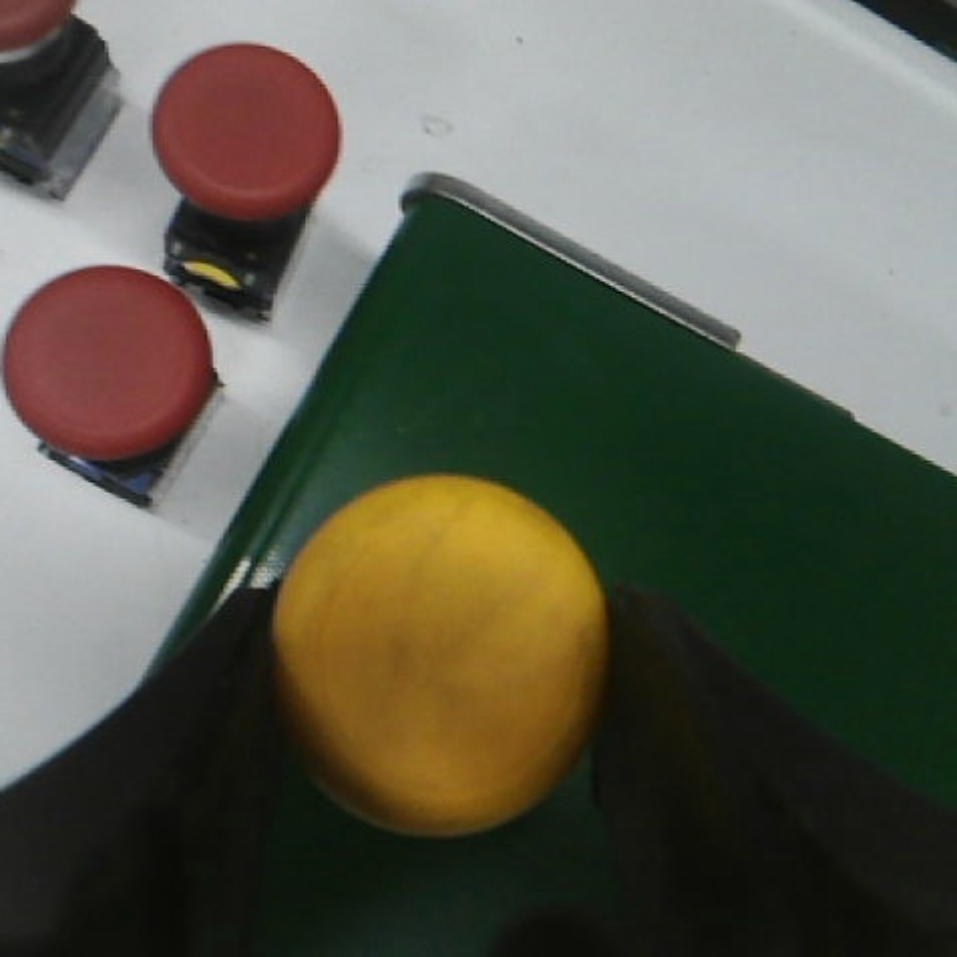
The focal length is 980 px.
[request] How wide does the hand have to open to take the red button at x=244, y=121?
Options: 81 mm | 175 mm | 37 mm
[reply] 37 mm
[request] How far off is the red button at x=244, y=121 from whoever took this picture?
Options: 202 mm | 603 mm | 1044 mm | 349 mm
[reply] 202 mm
